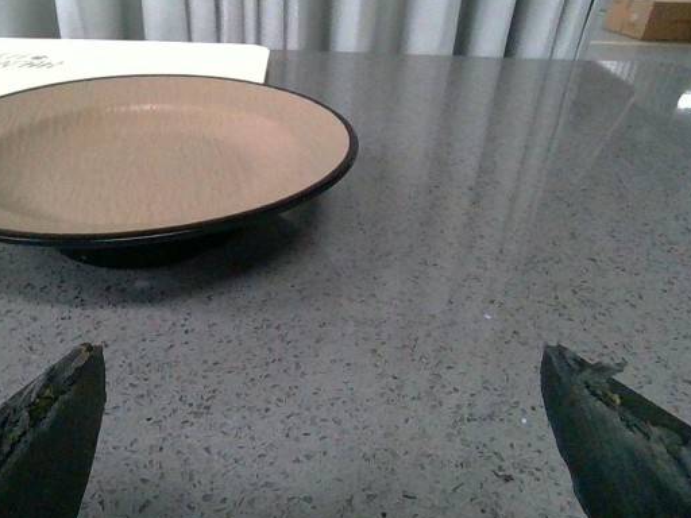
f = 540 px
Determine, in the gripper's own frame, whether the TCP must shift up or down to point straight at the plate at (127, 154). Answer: down
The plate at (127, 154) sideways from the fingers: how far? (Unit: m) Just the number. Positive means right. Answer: -0.092
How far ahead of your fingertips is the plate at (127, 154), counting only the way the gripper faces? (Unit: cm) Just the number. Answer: 22.7
